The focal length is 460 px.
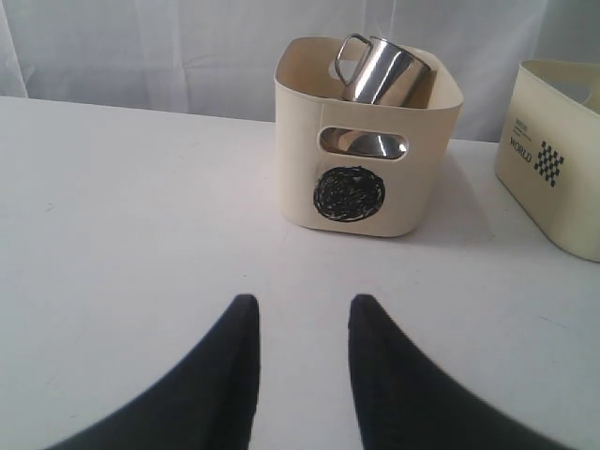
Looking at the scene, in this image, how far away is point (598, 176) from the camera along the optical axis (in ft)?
1.391

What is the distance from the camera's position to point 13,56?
747 mm

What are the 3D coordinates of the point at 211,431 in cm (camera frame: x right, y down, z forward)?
(-1.2, 3.1, 6.3)

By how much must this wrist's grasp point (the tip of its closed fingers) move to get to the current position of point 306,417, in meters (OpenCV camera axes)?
(0.003, 0.102, 0.172)

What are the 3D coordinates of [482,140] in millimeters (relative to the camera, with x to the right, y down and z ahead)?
(304, -106, 769)

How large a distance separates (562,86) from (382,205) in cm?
33.7

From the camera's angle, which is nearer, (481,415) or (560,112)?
(481,415)

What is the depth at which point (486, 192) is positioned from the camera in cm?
58.9

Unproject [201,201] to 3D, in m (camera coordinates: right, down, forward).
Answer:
(-0.107, -0.003, 0.507)

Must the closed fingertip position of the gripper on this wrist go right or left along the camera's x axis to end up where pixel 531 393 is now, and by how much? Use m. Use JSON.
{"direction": "right", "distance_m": 0.160}

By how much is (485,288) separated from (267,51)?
1.584 ft

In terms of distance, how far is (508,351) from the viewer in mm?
357

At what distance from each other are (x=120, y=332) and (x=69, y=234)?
143 mm

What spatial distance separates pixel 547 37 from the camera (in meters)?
0.679

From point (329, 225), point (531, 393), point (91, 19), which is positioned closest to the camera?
point (531, 393)

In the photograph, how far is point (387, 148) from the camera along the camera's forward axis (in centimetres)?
42.7

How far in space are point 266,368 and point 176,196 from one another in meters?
0.254

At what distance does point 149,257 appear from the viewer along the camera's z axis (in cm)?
41.6

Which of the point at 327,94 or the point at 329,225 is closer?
the point at 329,225

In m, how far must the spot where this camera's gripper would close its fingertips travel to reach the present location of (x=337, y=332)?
0.248

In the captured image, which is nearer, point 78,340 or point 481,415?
point 481,415

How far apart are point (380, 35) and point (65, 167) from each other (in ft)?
1.557

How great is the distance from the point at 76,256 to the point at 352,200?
0.254 metres

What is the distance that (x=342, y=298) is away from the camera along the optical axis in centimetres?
39.1

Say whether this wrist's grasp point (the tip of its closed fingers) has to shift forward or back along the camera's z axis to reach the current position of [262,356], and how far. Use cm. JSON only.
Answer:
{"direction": "forward", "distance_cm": 21.2}

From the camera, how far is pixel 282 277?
1.339 feet

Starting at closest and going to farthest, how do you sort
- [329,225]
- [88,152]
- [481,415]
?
1. [481,415]
2. [329,225]
3. [88,152]
